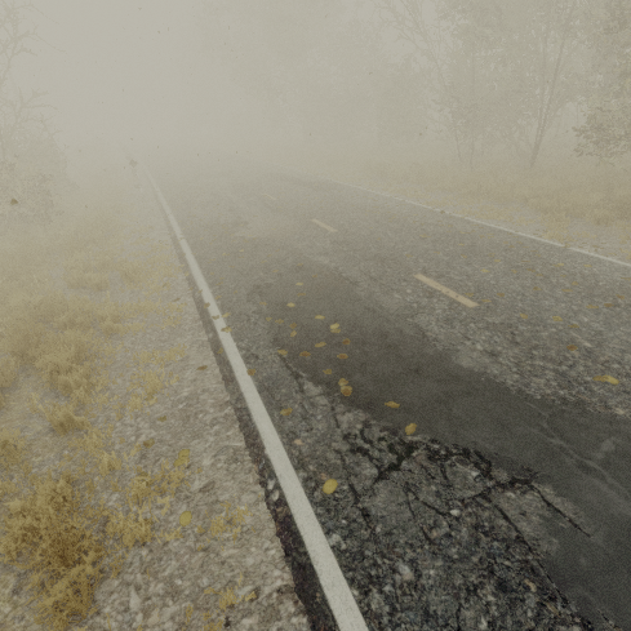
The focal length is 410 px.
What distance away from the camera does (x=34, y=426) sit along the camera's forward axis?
513cm

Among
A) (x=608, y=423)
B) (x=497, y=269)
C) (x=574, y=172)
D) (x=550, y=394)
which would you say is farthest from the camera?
(x=574, y=172)

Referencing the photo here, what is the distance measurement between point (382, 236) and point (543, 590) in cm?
785

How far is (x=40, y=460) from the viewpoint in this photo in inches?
182

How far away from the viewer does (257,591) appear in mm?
3257

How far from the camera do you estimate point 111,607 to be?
10.7 feet

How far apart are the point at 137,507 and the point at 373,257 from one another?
246 inches

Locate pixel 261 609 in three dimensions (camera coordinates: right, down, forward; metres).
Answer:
(-0.40, 2.11, 3.15)

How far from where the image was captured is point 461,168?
17.7 meters

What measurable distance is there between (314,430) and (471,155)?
1785 centimetres

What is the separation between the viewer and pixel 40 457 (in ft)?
15.3

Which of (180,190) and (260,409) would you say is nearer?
(260,409)

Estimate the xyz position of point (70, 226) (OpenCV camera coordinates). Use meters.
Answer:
(-7.56, -2.78, 12.37)

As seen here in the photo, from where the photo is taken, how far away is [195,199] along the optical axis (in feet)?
53.2

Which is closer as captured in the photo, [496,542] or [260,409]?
[496,542]

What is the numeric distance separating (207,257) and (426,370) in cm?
647

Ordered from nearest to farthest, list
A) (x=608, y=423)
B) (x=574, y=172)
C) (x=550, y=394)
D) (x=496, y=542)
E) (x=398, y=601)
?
(x=398, y=601)
(x=496, y=542)
(x=608, y=423)
(x=550, y=394)
(x=574, y=172)

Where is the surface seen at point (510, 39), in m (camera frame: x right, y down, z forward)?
(7.09, -10.11, 14.48)

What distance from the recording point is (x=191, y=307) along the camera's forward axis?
7687mm

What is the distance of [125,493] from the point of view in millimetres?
4157

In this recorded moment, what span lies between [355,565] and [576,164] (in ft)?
55.9

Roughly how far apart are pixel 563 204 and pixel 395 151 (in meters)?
15.1

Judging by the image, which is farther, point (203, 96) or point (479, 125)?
point (203, 96)
